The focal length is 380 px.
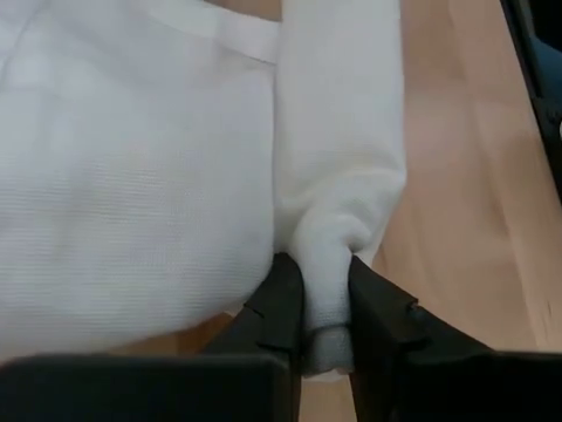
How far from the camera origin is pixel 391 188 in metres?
0.115

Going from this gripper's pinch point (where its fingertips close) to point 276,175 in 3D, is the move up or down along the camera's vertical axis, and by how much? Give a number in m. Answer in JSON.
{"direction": "up", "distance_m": 0.031}

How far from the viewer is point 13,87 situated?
0.090 m

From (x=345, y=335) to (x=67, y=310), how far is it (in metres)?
0.062

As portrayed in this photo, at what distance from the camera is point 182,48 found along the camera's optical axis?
115 mm

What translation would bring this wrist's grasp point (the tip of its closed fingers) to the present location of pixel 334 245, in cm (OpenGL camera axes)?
(0.3, 1.2, 1.6)

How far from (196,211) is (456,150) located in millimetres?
111

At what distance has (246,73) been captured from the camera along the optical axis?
0.120 m

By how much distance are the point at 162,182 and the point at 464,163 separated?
0.120 metres

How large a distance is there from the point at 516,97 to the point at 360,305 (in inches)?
6.29

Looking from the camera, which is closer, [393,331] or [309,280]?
[393,331]

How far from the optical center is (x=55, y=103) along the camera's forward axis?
0.092m

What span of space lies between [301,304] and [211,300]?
30 mm

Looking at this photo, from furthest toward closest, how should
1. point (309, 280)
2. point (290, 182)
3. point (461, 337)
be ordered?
point (290, 182)
point (309, 280)
point (461, 337)

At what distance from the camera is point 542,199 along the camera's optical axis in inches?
6.65

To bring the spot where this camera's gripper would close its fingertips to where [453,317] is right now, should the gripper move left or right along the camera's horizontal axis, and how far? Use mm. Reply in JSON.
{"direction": "right", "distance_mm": 50}

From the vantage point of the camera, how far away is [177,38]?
4.53 inches

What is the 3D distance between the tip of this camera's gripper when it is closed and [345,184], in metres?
0.029

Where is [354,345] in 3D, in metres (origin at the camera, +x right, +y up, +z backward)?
(0.016, -0.030, -0.083)

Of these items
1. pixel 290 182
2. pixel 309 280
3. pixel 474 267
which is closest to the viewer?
pixel 309 280

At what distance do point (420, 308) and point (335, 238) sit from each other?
2.8cm

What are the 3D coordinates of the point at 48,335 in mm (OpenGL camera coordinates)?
(-51, -27, -82)

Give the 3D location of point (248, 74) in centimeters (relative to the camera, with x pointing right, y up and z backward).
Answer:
(-1.0, 4.3, -12.0)

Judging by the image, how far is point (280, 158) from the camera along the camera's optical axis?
11.3 cm

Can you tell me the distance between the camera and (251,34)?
4.92 inches

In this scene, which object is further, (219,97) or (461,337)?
(219,97)

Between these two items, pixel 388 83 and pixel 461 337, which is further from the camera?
pixel 388 83
